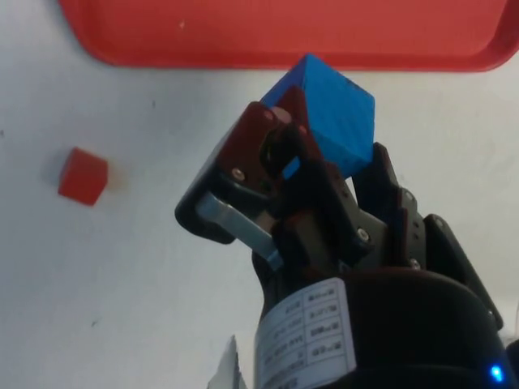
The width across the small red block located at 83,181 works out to 3.4 centimetres.
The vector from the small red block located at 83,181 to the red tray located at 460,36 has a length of 32.7 centimetres.
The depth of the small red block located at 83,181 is 38.2 centimetres.
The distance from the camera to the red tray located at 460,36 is 41.2 centimetres.
